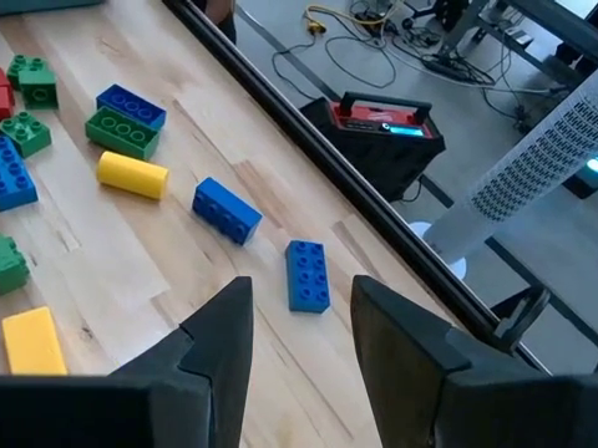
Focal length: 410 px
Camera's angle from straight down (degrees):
41 deg
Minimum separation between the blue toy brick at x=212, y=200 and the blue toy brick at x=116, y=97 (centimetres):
9 cm
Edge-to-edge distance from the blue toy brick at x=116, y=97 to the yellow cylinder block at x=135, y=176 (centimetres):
6 cm
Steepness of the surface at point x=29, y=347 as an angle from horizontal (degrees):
1 deg
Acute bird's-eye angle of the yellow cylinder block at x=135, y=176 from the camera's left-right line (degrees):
5 deg
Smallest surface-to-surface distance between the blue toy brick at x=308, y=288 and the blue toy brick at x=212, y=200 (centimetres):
4 cm
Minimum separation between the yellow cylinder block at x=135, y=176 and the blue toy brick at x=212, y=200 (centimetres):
3 cm
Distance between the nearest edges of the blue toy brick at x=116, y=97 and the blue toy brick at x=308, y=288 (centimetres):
19 cm
